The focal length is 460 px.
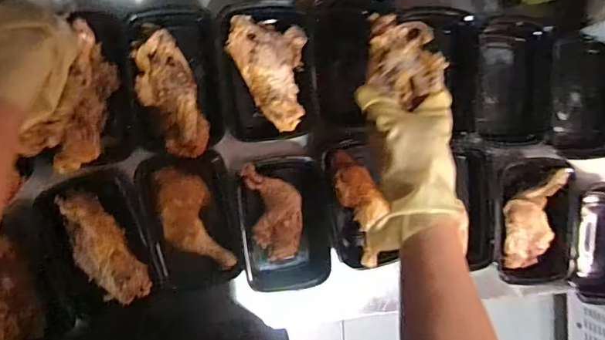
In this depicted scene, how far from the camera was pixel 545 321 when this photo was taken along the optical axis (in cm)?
211.6

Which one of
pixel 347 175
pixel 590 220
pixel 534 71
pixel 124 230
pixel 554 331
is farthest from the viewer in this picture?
pixel 554 331

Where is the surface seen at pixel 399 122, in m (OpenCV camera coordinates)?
(0.113, -0.057, 0.569)

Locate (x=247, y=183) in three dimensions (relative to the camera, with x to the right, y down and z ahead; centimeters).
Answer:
(-8.6, 2.0, 68.9)

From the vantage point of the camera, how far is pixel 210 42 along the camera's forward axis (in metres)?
0.666

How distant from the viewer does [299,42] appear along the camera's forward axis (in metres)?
0.687

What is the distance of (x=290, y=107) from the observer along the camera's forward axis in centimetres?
68.0

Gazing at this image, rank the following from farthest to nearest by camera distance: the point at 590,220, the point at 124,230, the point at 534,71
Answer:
the point at 590,220 > the point at 534,71 > the point at 124,230

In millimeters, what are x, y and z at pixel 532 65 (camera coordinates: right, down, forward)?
(376, -177, 825)

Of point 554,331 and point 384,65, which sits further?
point 554,331

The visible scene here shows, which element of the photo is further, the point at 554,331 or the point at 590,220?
the point at 554,331

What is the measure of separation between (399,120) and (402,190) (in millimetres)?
86

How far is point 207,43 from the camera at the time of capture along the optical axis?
0.666 meters

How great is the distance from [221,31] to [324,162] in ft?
0.867

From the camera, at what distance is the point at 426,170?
561 millimetres

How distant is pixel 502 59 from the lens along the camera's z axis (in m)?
0.831

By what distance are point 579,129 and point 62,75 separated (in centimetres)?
88.8

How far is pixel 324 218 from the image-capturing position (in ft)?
2.498

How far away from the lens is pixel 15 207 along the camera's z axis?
0.597m

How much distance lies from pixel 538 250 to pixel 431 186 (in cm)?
43.8

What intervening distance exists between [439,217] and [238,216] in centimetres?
29.6

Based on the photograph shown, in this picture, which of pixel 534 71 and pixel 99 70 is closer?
pixel 99 70

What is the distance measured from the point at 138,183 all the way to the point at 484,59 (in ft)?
2.039
